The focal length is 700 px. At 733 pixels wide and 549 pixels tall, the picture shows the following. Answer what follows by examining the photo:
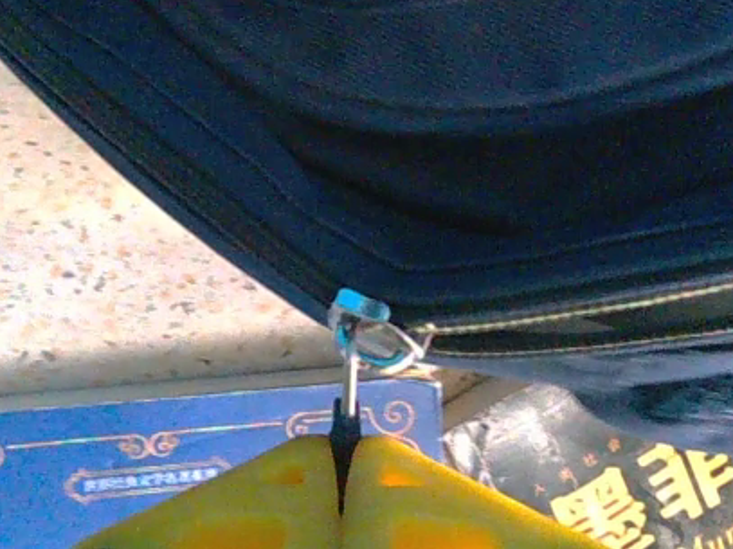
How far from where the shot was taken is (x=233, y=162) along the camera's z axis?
0.363ft

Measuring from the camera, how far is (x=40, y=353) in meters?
0.175

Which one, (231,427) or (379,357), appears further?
(231,427)

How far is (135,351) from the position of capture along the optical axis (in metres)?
0.181

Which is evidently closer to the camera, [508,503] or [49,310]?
[508,503]

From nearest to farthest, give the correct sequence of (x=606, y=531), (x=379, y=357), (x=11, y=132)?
(x=379, y=357) → (x=11, y=132) → (x=606, y=531)

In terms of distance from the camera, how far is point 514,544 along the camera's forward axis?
68 millimetres

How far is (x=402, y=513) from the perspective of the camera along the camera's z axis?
73 millimetres

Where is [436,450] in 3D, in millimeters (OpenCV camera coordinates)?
(18, 45, 183)

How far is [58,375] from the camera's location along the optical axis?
17.7 centimetres

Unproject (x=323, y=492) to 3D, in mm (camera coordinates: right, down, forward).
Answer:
(-5, 23, 77)

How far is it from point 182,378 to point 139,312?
21mm

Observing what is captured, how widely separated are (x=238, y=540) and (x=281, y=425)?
0.335 ft

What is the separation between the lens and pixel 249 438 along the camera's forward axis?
0.174 meters

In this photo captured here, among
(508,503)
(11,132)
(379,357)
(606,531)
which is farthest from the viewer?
(606,531)

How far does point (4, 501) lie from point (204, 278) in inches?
2.76

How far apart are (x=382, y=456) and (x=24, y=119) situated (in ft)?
0.437

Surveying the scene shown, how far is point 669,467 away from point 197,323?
13.7 centimetres

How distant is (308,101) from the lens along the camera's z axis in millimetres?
120

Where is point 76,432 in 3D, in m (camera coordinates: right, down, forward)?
(-0.069, 0.037, 0.165)

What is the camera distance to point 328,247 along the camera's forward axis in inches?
4.15

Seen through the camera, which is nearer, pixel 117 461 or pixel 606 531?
pixel 117 461
